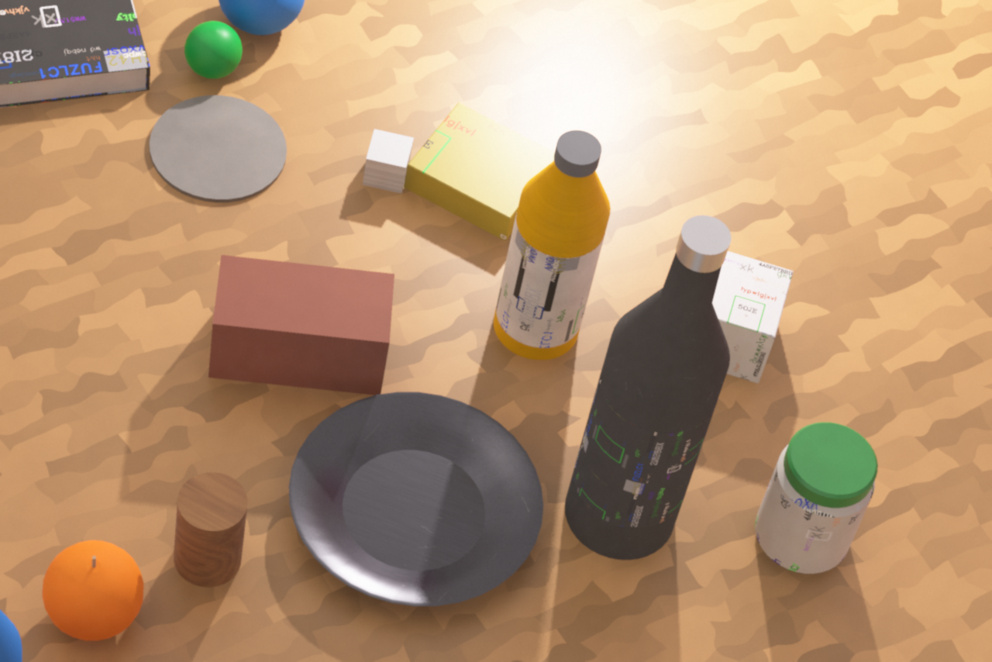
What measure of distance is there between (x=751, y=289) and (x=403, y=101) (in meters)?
0.318

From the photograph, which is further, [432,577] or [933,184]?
[933,184]

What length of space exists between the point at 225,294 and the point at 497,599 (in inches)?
10.86

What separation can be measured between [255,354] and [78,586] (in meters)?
0.230

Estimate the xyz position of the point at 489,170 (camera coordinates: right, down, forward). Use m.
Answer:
(-0.005, -0.117, 1.952)

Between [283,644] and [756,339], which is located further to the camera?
[756,339]

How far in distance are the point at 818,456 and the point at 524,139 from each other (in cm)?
36.8

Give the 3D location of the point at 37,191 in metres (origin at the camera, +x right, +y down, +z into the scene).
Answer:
(-0.328, -0.100, 1.919)

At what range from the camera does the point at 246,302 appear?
1807 mm

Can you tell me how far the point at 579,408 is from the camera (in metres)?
1.867

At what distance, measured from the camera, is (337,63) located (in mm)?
2031

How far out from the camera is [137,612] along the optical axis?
1691mm

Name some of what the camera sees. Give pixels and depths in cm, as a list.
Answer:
- jar (817, 498): 173.8 cm
- bottle (652, 405): 165.7 cm

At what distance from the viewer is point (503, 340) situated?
6.198 feet

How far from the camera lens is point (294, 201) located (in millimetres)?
1945

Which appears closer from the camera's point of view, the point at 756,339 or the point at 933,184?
the point at 756,339

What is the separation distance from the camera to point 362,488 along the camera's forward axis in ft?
5.900

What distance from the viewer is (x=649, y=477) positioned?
171.7 cm
